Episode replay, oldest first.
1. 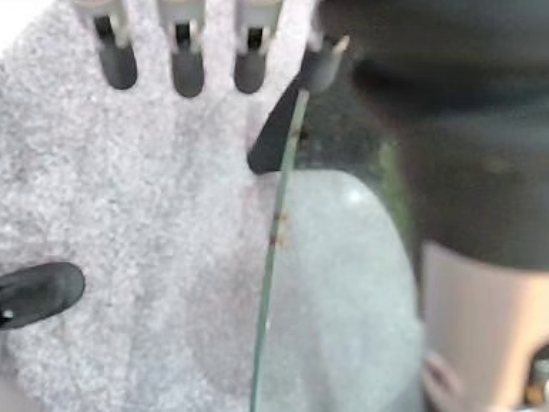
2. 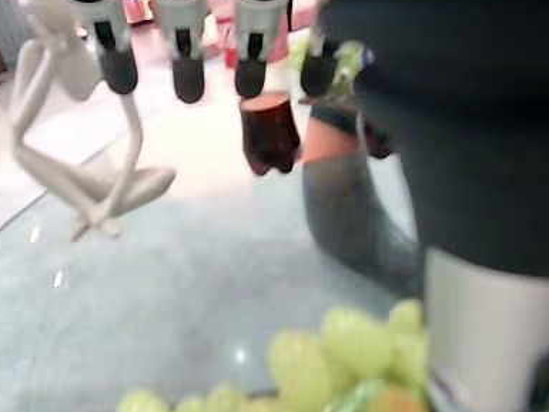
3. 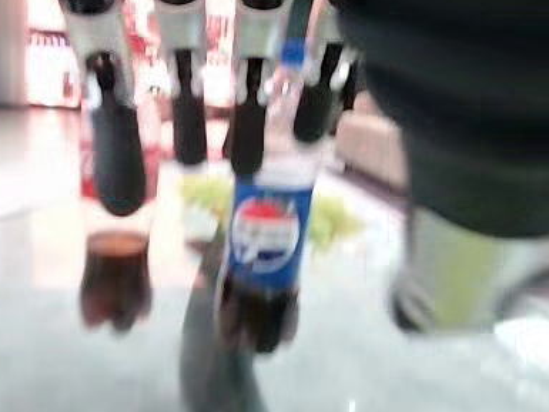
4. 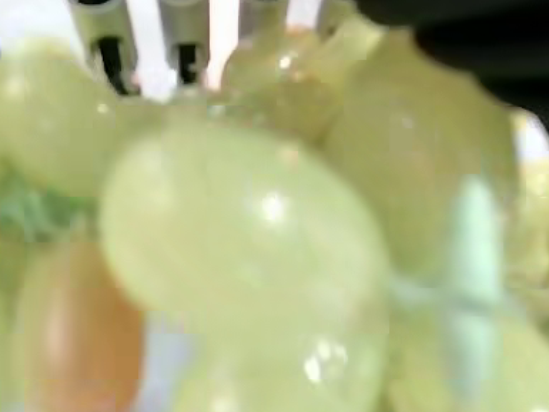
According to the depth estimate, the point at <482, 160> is 7.3cm from the camera.
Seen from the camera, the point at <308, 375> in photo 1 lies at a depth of 29.6cm.
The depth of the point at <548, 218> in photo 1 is 8.4cm.
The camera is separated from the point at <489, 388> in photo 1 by 12.7cm.
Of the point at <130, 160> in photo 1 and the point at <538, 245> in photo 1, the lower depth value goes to the point at <538, 245> in photo 1.
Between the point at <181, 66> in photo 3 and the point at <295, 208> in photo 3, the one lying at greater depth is the point at <295, 208> in photo 3.
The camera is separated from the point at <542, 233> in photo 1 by 8.5cm.
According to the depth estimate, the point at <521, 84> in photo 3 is 5.2cm from the camera.
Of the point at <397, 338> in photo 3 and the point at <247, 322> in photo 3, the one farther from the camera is the point at <397, 338> in photo 3.
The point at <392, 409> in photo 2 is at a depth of 16.1cm.
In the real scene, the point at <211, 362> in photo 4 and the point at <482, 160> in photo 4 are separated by 5.1cm, point to point.
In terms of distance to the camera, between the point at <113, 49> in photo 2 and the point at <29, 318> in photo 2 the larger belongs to the point at <29, 318> in photo 2.
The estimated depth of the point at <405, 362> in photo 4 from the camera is 6.9cm.
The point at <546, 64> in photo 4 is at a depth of 6.0cm.
